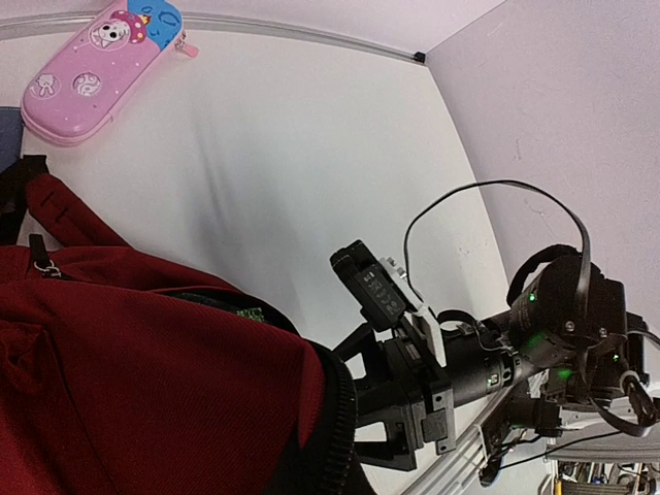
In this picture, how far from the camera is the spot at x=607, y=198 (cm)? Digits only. 51.2
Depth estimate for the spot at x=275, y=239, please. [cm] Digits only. 39.4
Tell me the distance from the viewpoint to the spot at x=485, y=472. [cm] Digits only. 50.4
